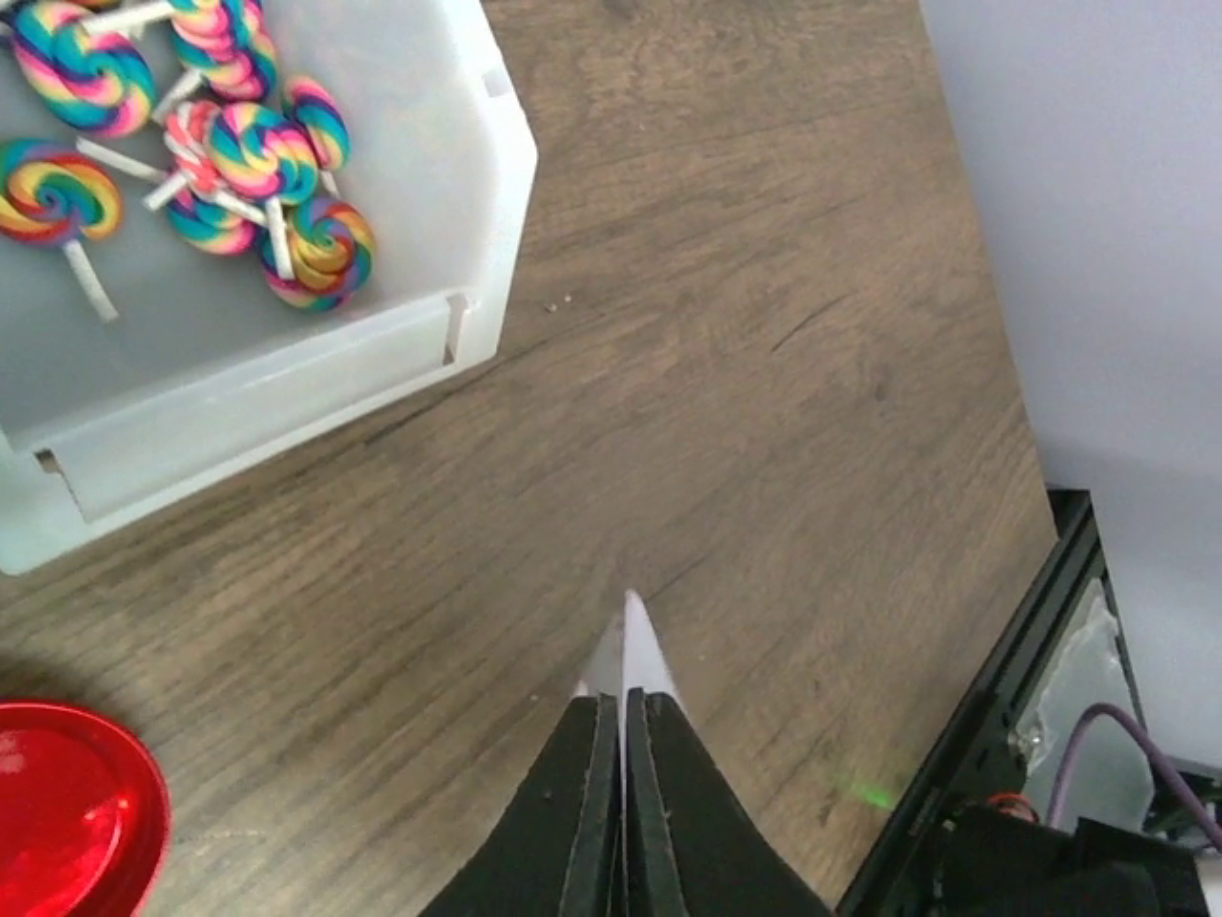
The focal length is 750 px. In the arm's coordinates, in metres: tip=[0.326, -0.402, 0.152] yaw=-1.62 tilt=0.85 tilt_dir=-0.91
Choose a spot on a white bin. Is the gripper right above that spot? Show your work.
White bin: pixel (134, 411)
Spot straight below the gripper: (287, 626)
Error right in the picture ~ -0.044 m
Error up in the picture ~ 0.050 m
Picture right, in the arm's axes = (cos(yaw), sin(yaw)) = (cos(-1.62), sin(-1.62)) = (-0.049, -0.999)
Picture up, in the arm's axes = (-sin(yaw), cos(yaw)) = (0.999, -0.049)
Move = error right * picture right + error up * picture up = -0.044 * (-0.049, -0.999) + 0.050 * (0.999, -0.049) = (0.052, 0.042) m
Goal = tip + move = (0.326, -0.402) + (0.052, 0.042) = (0.378, -0.360) m
Distance to move = sqrt(0.052**2 + 0.042**2) = 0.067 m
Lined up (within 0.02 m)? 0.067 >= 0.02, so no
